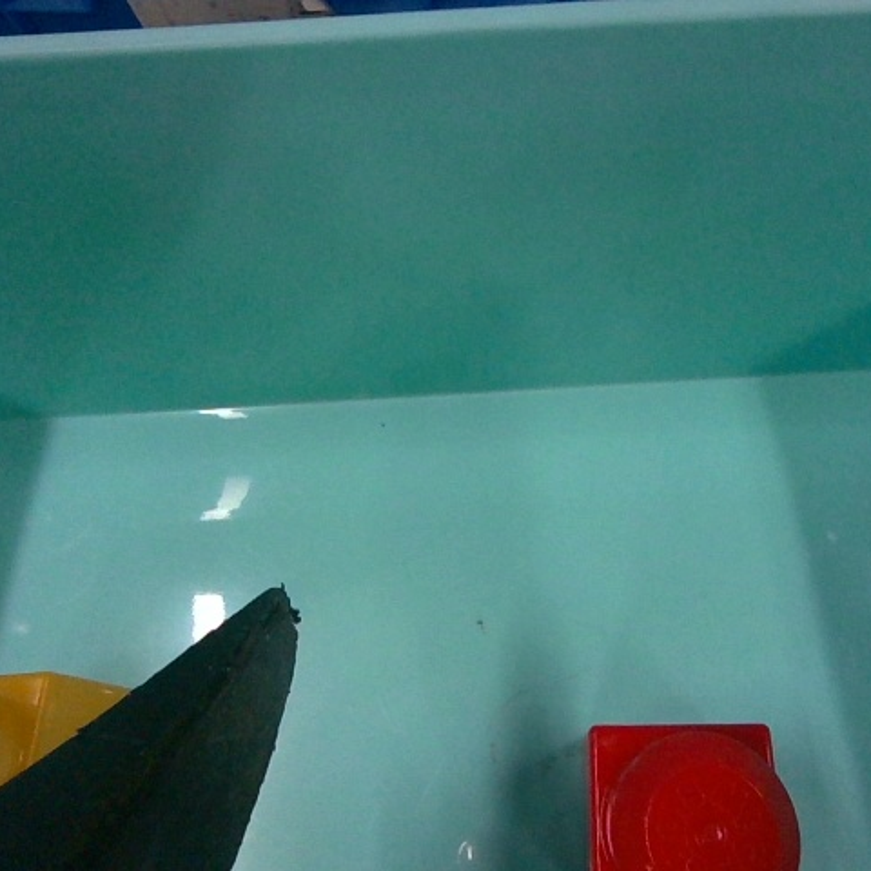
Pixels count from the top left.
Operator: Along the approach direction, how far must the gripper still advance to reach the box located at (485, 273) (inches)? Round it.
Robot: 3 inches
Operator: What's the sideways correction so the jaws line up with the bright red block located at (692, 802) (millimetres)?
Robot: right 13 millimetres
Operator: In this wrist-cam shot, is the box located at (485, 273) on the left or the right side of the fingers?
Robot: left
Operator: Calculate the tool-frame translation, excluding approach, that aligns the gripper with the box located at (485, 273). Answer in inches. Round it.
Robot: left 1 inch / up 1 inch
